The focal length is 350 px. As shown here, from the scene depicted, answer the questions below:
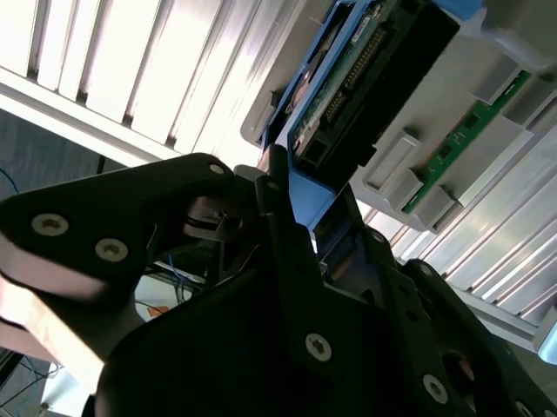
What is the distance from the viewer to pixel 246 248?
0.100m

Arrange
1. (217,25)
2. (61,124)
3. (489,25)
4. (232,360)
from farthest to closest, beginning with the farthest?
(61,124)
(217,25)
(489,25)
(232,360)

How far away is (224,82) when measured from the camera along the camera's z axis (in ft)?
0.906

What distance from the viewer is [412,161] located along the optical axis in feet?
0.981

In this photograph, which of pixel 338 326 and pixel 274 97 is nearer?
pixel 338 326

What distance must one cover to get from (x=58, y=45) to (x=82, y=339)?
0.287 meters

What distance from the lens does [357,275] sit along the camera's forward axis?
11.1 cm

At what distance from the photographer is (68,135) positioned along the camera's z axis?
30.2 cm

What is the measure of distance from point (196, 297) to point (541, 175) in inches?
13.97

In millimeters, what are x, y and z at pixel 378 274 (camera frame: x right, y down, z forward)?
(29, 19, 98)

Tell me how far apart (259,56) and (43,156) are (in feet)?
4.124

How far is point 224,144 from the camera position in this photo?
30.4 cm

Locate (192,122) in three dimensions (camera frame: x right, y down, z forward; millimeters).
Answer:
(-72, -72, 294)

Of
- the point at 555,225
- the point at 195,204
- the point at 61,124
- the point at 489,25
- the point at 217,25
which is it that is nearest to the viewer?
the point at 195,204

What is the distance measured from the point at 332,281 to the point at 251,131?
19.3cm

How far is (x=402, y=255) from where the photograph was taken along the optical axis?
1.182 ft

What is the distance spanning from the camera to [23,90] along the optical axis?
283 millimetres

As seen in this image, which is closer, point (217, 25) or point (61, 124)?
point (217, 25)

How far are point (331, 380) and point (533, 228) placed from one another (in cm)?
37.3

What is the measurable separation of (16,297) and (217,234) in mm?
53

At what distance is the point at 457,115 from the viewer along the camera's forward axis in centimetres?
27.9

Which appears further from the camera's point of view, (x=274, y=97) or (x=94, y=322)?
(x=274, y=97)

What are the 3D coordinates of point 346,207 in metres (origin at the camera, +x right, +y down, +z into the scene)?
(0.027, 0.000, 0.136)
